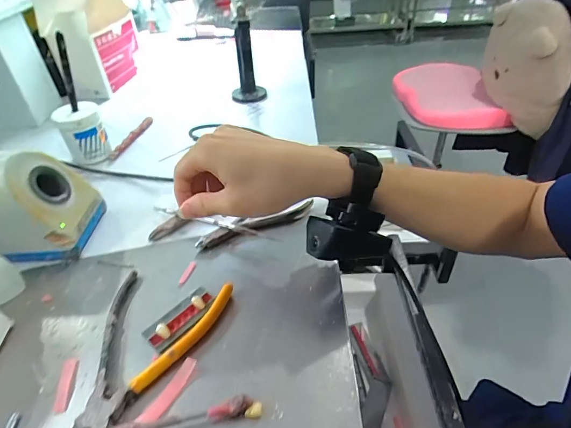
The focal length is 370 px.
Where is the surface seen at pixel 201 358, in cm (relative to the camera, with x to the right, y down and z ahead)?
(-6.2, 10.6, 27.3)

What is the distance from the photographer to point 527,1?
1147mm

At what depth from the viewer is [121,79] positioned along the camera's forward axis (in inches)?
28.44

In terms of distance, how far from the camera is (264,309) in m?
0.317

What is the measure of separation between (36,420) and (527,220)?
0.420m

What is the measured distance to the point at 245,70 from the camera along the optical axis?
0.612m

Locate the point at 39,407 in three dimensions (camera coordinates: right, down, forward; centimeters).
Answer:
(-16.9, 13.3, 25.6)

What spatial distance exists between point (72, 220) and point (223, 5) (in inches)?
43.18

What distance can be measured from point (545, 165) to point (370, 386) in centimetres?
106.8

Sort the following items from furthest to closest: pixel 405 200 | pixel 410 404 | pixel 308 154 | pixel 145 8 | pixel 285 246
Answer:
pixel 145 8, pixel 410 404, pixel 285 246, pixel 405 200, pixel 308 154

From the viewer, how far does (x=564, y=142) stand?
110.9cm

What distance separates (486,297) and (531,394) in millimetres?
313

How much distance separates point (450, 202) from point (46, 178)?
376 mm

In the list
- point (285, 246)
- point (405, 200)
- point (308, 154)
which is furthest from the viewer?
point (285, 246)

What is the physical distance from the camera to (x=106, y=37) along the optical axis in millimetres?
664

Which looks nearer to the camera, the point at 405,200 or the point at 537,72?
the point at 405,200

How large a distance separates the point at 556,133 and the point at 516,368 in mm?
718

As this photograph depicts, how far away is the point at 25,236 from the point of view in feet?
1.125

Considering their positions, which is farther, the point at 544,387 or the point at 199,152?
the point at 544,387

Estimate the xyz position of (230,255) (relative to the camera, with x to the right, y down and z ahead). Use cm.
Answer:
(-5.3, 4.0, 35.9)

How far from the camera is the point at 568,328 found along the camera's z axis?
104.4cm

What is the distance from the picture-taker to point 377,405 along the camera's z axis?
0.408 metres

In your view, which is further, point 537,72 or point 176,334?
point 537,72
